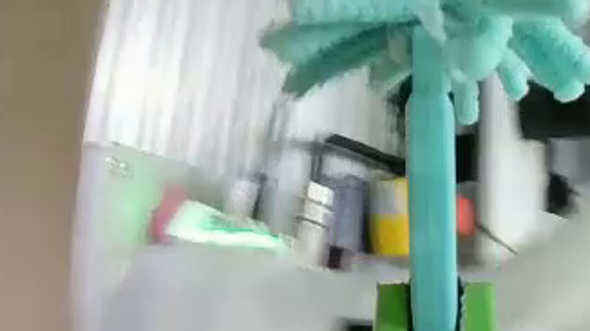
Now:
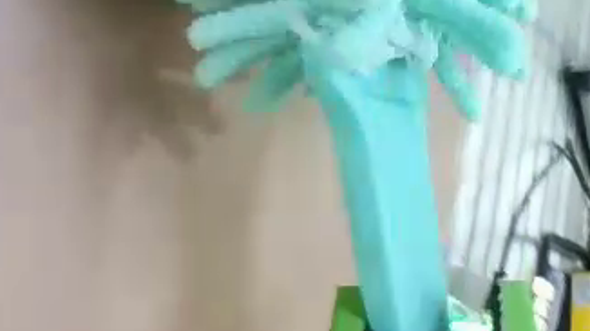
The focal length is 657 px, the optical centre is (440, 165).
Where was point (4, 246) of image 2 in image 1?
out of view
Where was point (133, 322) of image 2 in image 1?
out of view
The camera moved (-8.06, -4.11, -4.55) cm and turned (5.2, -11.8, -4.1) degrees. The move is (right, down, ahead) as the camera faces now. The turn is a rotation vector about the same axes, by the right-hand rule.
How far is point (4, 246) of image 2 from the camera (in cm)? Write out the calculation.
In image 1: out of view, so can't triangulate
Depth by eye: about 13.8 cm
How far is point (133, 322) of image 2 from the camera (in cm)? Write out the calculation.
In image 1: out of view, so can't triangulate
Depth by eye: about 16.8 cm
